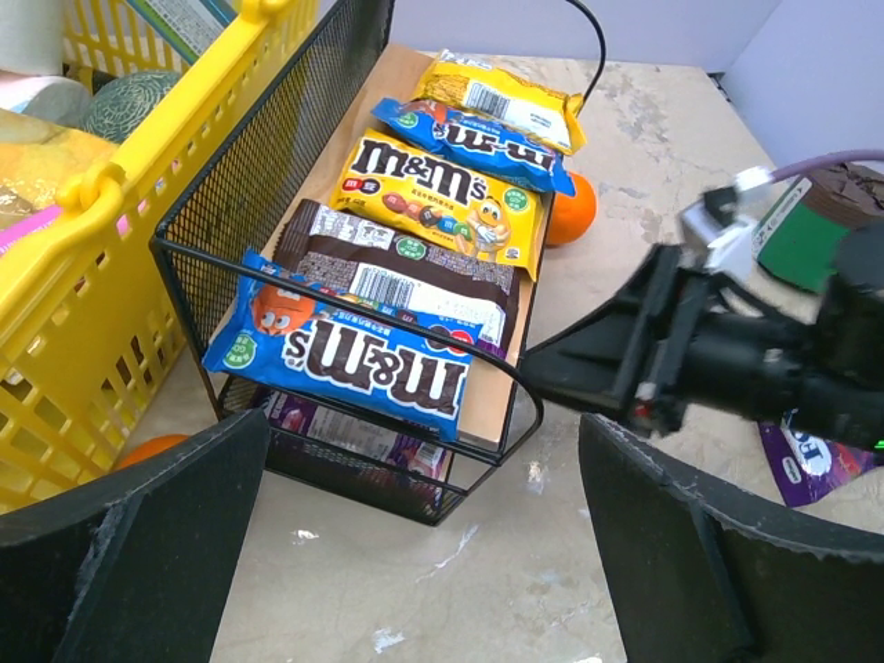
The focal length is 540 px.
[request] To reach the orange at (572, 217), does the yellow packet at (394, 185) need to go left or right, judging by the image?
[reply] right
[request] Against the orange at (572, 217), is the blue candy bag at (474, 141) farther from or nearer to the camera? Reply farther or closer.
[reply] closer
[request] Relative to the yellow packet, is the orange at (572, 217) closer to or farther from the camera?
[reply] farther
